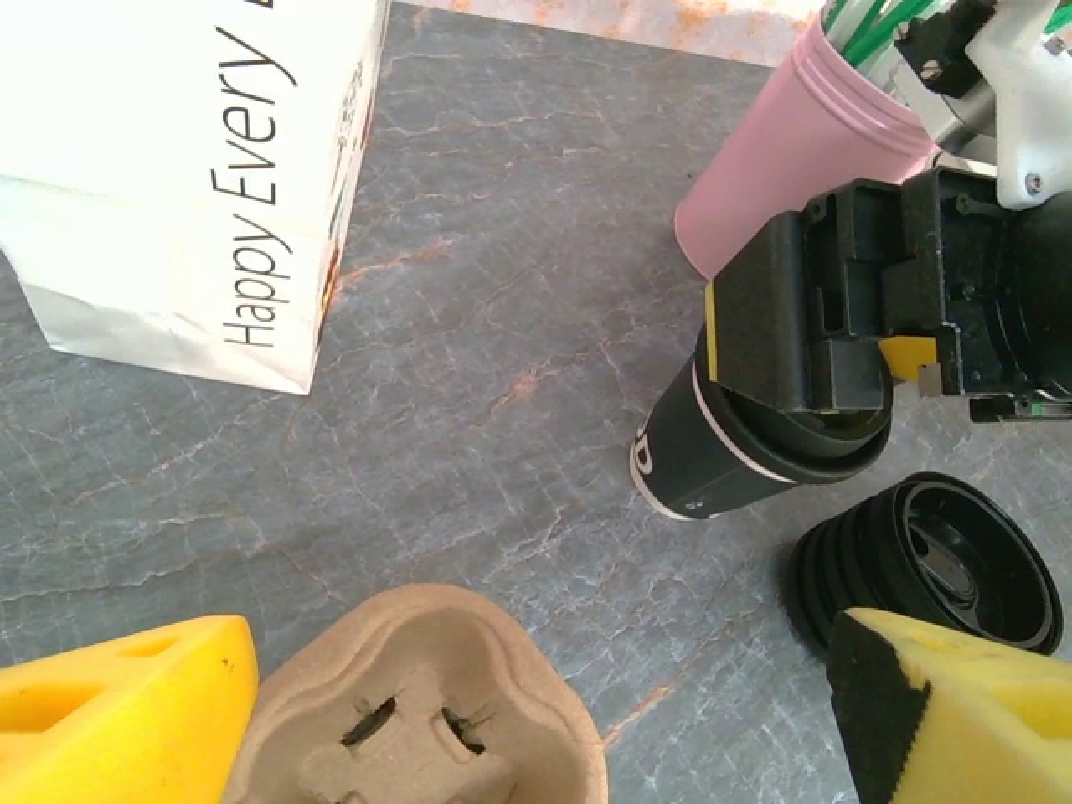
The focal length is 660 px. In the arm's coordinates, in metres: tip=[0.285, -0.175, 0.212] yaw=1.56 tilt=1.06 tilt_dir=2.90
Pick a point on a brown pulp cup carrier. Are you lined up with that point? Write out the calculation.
Brown pulp cup carrier: pixel (419, 704)
Going straight down, the gripper lands at: (360, 744)
Gap right in the picture ≈ 0.019 m
Gap up in the picture ≈ 0.014 m
Picture right, in the arm's axes = (cos(yaw), sin(yaw)) = (cos(1.56), sin(1.56)) = (0.011, 1.000)
Picture up, in the arm's axes = (-sin(yaw), cos(yaw)) = (-1.000, 0.011)
Move = gap right · picture right + gap up · picture up = 0.019 · (0.011, 1.000) + 0.014 · (-1.000, 0.011) = (-0.014, 0.019) m
Target = tip + move = (0.285, -0.175) + (-0.014, 0.019) = (0.271, -0.156) m
Length of the move = √((-0.014)² + 0.019²) = 0.024 m
Lined up (within 0.02 m)? 0.024 ≥ 0.02, so no
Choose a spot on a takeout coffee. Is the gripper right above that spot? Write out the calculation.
Takeout coffee: pixel (724, 456)
Going straight down, the gripper lands at: (360, 744)
Gap right in the picture ≈ 0.128 m
Gap up in the picture ≈ 0.107 m
Picture right, in the arm's axes = (cos(yaw), sin(yaw)) = (cos(1.56), sin(1.56)) = (0.011, 1.000)
Picture up, in the arm's axes = (-sin(yaw), cos(yaw)) = (-1.000, 0.011)
Move = gap right · picture right + gap up · picture up = 0.128 · (0.011, 1.000) + 0.107 · (-1.000, 0.011) = (-0.106, 0.129) m
Target = tip + move = (0.285, -0.175) + (-0.106, 0.129) = (0.179, -0.046) m
Length of the move = √((-0.106)² + 0.129²) = 0.167 m
Lined up (within 0.02 m)? 0.167 ≥ 0.02, so no
